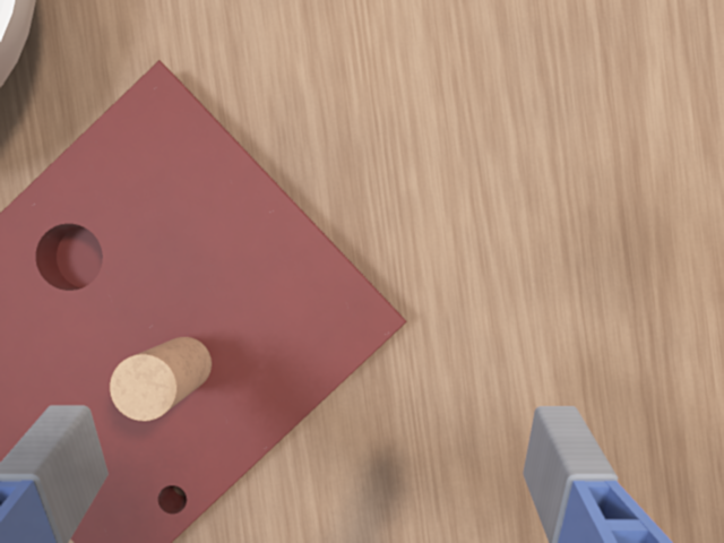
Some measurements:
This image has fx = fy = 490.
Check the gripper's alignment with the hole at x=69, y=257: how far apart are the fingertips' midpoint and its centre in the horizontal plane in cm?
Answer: 9.9 cm
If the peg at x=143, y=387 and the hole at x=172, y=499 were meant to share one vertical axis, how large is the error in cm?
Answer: 4.7 cm
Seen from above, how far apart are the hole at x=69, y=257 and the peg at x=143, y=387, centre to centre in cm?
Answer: 5.4 cm
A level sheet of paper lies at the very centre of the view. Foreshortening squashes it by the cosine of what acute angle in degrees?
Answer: 1°
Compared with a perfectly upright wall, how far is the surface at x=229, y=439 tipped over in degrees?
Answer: 90°
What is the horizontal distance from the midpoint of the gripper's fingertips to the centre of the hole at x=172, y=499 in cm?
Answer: 7.0 cm
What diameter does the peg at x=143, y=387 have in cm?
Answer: 1.9 cm
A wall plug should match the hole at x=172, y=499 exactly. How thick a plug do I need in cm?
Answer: 1.0 cm
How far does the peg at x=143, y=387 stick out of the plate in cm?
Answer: 3.2 cm
